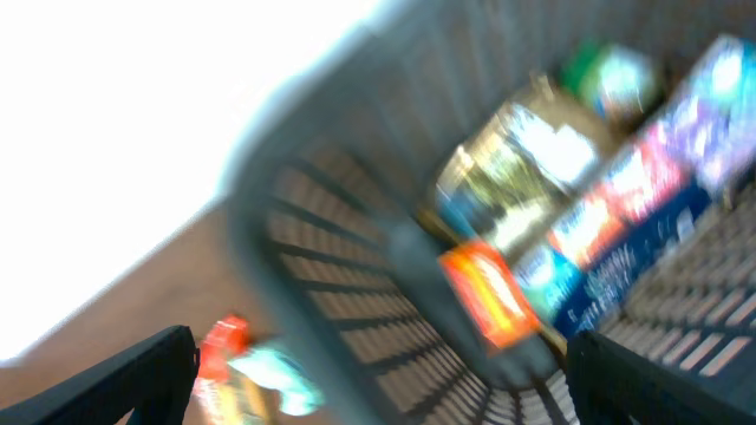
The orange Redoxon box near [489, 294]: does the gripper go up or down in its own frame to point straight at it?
down
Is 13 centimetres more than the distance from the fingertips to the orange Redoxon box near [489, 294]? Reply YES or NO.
NO
